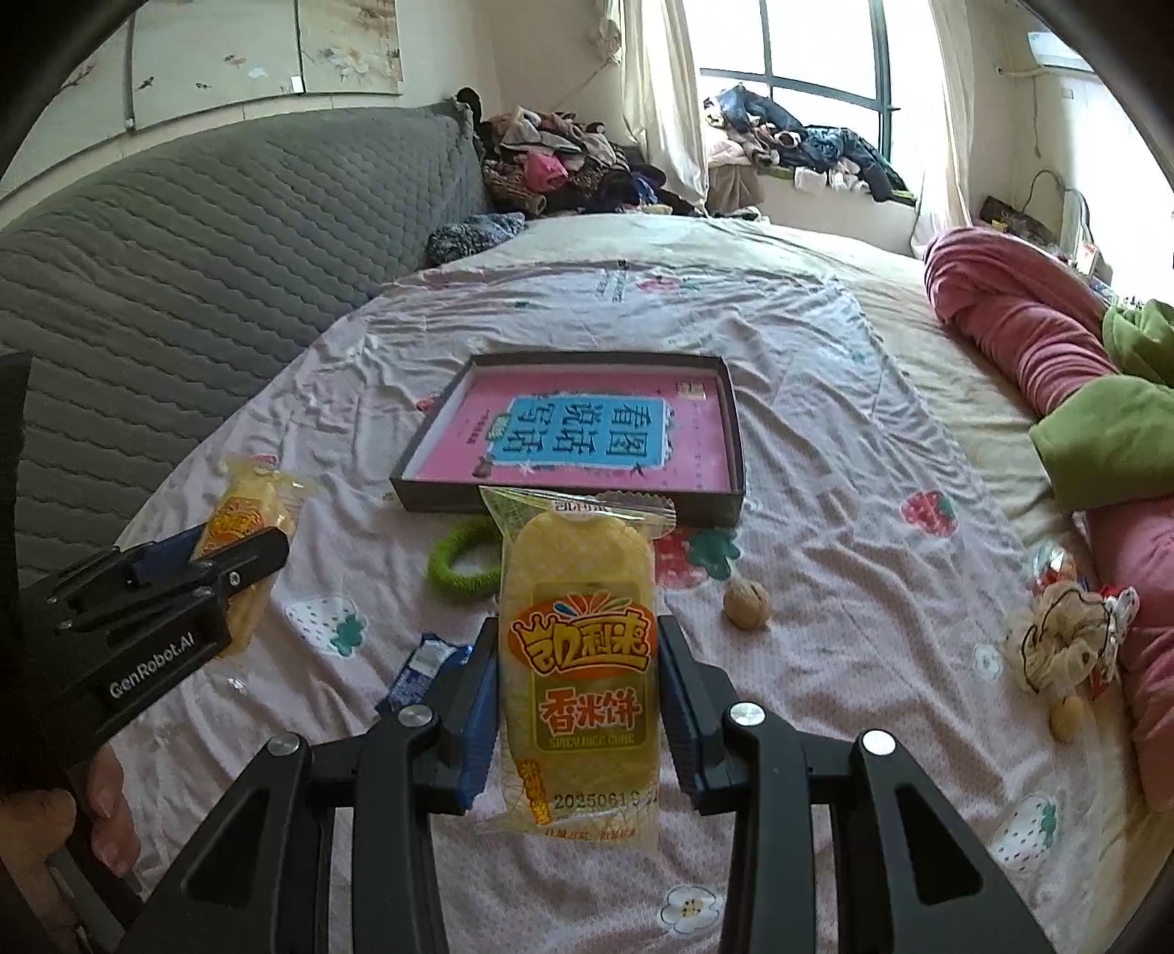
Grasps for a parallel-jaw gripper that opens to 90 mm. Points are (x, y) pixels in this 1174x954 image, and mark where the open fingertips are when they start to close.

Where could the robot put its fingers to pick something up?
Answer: [[722, 632], [766, 584]]

